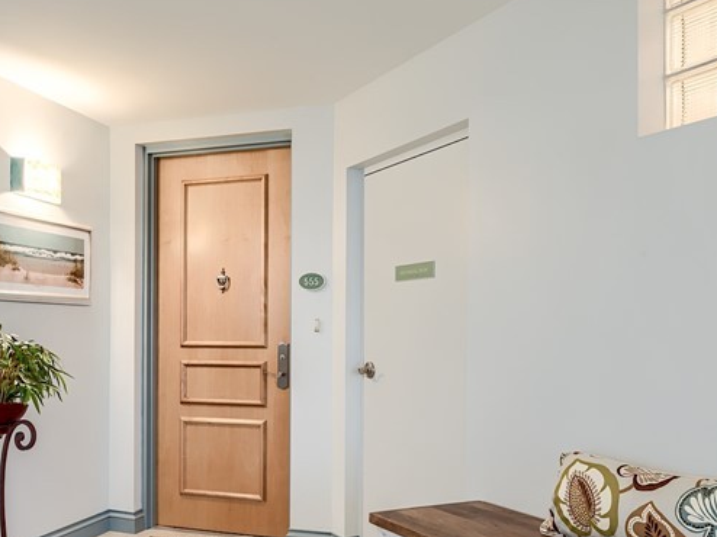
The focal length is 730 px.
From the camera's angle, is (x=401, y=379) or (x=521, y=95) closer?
(x=521, y=95)

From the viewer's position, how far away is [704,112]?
2402mm

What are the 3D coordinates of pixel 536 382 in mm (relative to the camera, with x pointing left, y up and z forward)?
(-617, -412, 2645)

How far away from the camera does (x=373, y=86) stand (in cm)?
374

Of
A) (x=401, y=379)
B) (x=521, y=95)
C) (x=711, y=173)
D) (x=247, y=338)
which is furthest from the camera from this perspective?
(x=247, y=338)

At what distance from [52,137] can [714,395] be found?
330 centimetres

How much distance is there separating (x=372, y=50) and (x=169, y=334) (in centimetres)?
204

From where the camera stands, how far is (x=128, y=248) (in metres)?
4.26

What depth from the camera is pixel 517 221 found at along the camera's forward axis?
9.23 ft

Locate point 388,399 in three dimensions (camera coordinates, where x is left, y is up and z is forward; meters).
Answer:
(-0.14, -0.65, 3.59)

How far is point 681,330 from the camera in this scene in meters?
2.20

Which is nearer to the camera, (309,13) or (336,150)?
(309,13)

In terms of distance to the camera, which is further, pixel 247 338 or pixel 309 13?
pixel 247 338

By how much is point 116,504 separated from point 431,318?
2.28m

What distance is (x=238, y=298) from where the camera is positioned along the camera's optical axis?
4199 millimetres

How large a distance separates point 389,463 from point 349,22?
6.57ft

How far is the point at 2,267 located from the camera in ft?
11.0

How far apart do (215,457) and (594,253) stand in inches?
103

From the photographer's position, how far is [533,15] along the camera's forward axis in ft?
9.29

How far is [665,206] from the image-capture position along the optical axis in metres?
2.29

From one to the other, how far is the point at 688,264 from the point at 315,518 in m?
2.44

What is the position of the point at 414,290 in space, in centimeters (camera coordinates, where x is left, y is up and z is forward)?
(-25, -12, 345)

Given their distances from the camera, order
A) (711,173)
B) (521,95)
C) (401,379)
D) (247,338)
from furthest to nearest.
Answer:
1. (247,338)
2. (401,379)
3. (521,95)
4. (711,173)
